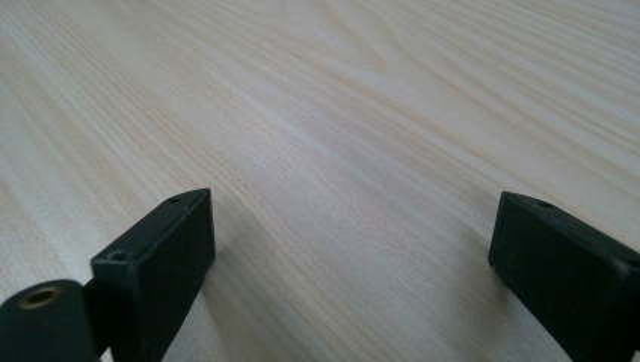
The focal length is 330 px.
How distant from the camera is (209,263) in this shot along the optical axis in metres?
0.096

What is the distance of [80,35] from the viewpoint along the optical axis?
15.1 centimetres

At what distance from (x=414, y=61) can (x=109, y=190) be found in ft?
0.427

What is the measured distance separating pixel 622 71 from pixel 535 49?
0.035 m

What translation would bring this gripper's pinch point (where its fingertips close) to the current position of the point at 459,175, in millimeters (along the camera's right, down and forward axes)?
(41, -8, 3)

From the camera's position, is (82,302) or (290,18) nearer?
(82,302)

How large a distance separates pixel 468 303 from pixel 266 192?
0.072m

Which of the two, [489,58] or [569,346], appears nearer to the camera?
[569,346]

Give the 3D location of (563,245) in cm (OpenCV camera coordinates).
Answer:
(4.8, 1.3, 6.5)

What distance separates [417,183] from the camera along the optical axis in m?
0.114

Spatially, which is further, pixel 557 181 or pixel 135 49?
pixel 135 49

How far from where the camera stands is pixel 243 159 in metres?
0.119

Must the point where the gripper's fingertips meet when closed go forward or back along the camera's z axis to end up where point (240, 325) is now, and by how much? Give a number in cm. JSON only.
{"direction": "back", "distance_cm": 1.9}

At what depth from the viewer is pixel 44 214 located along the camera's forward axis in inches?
4.29

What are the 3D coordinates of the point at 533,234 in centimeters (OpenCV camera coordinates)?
(4.8, 1.2, 7.3)

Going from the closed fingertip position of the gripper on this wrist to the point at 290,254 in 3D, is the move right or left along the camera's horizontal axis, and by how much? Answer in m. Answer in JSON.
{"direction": "left", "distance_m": 0.018}

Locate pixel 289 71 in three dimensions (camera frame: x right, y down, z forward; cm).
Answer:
(-1.3, -4.6, 13.9)

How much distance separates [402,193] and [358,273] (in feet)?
0.104

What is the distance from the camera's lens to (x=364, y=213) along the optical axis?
109 mm

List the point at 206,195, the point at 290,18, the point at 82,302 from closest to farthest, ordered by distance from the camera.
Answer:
the point at 82,302
the point at 206,195
the point at 290,18

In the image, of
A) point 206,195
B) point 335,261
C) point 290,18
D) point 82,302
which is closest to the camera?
point 82,302

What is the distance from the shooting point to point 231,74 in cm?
13.8

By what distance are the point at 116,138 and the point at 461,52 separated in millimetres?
147

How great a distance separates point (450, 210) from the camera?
0.110 meters

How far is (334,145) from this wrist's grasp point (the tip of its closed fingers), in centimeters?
2.2

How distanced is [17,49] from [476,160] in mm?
202

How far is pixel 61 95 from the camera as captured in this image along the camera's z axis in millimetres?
134
